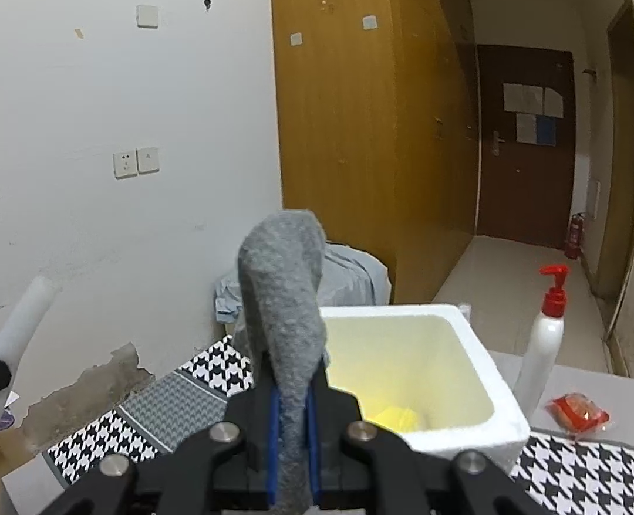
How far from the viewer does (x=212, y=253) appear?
1.425 metres

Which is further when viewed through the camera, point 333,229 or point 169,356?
point 333,229

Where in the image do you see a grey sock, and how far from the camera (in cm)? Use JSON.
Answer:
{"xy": [285, 292], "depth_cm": 10.4}

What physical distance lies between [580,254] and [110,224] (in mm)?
3815

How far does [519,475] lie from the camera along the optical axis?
0.289m

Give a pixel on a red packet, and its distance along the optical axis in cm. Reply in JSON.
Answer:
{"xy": [578, 413], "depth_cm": 32.9}

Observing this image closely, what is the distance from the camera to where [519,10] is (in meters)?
2.623

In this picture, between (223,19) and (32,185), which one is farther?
(223,19)

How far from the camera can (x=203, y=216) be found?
135.1 cm

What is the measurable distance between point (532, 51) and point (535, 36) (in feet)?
0.631

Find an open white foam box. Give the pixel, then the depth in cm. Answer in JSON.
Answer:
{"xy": [472, 339], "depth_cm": 27.2}

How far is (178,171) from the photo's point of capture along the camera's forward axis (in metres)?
1.214

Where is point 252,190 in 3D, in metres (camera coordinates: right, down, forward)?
(-0.283, -0.297, 1.565)

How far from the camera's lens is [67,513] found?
0.045 metres

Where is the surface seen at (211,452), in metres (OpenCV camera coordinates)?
(-0.023, 0.044, 0.070)

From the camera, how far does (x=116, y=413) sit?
1.284ft

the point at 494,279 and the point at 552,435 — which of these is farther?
the point at 494,279

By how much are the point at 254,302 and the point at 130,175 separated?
3.751 ft

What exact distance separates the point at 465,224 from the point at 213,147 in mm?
2514

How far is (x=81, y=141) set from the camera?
0.878 meters

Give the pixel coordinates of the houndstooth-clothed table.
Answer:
[602, 480]
